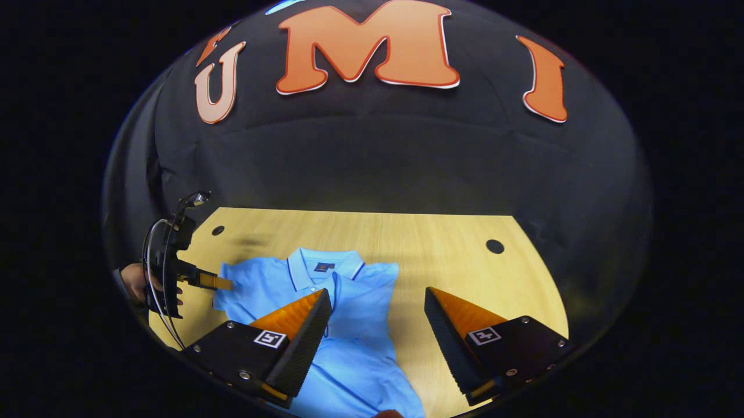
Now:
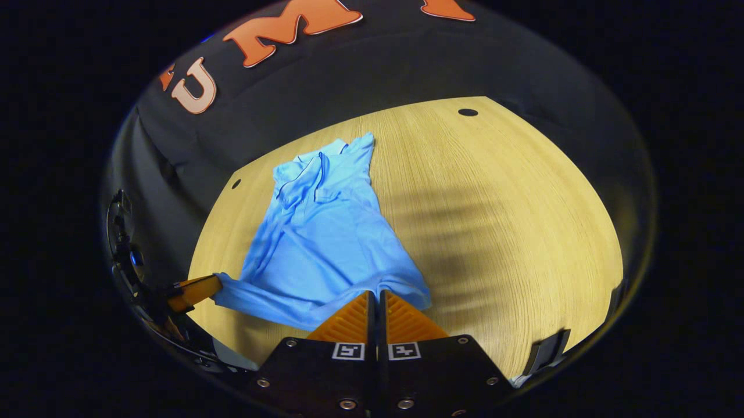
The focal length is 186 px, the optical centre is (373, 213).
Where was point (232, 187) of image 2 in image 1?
[213, 231]
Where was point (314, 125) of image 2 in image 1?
[325, 203]
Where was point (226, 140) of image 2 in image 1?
[221, 174]
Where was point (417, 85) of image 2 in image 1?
[458, 198]
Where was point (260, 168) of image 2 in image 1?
[248, 228]
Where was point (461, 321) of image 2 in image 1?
out of view
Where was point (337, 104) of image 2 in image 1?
[363, 192]
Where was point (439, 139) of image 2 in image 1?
[464, 286]
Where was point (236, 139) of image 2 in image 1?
[232, 178]
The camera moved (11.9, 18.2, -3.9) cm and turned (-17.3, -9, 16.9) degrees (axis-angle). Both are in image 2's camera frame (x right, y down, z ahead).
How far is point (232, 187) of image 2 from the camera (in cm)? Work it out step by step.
Same point in image 1: (213, 231)
Lens distortion: too large to triangulate
Estimated depth ≈ 57.6 cm
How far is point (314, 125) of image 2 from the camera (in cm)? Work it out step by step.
Same point in image 1: (325, 203)
Lens distortion: too large to triangulate
Estimated depth ≈ 54.5 cm
